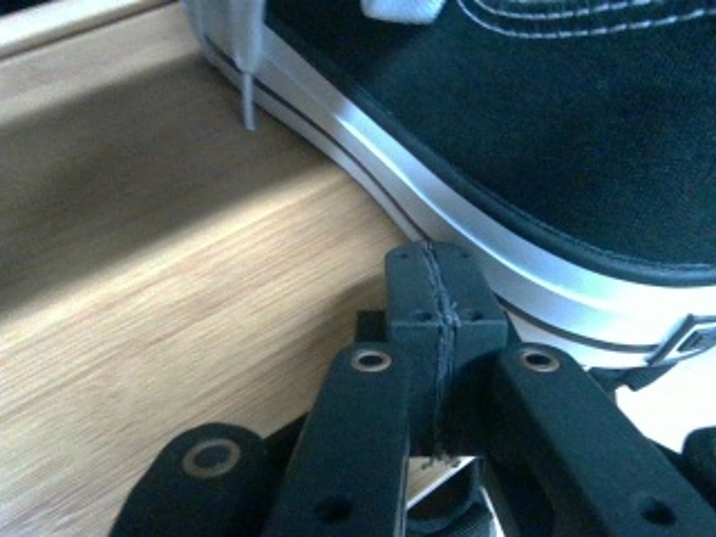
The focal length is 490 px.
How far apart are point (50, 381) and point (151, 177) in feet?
0.211

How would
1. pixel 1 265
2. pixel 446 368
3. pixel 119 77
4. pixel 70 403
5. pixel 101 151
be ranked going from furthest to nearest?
pixel 119 77, pixel 101 151, pixel 1 265, pixel 70 403, pixel 446 368

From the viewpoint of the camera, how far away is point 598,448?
0.177ft

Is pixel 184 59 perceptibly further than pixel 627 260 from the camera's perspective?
Yes

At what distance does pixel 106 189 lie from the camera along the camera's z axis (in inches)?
5.81

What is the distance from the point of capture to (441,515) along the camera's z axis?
131 millimetres

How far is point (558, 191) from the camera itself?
9.9 cm

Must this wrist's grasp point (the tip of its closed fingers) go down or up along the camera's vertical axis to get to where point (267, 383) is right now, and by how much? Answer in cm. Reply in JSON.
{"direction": "down", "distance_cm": 1.8}

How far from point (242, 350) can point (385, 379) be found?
0.056 m

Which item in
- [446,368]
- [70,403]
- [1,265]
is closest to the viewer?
[446,368]

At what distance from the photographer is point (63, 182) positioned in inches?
5.91

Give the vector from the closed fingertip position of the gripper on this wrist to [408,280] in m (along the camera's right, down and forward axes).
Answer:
(-0.006, -0.005, -0.025)

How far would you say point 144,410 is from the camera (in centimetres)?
10.8

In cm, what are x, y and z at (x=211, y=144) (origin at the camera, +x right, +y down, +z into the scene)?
(-4.6, -3.9, 15.6)

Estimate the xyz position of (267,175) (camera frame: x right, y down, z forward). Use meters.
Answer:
(-0.027, -0.028, 0.146)

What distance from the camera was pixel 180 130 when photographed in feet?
0.525

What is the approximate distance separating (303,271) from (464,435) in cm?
6.1

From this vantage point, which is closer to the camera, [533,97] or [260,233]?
[533,97]

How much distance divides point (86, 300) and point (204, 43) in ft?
0.328

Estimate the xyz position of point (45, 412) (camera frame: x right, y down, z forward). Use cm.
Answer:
(-6.9, 3.2, 11.0)

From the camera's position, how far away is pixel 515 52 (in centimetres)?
9.6

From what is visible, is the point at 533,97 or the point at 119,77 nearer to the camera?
the point at 533,97

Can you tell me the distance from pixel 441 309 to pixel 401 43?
0.065 metres

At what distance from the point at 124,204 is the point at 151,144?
25 millimetres

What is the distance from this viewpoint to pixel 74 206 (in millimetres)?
144

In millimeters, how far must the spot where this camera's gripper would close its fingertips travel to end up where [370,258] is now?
21

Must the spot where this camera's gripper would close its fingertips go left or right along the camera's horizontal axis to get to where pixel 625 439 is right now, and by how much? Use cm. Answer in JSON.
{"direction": "right", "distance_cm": 1.6}
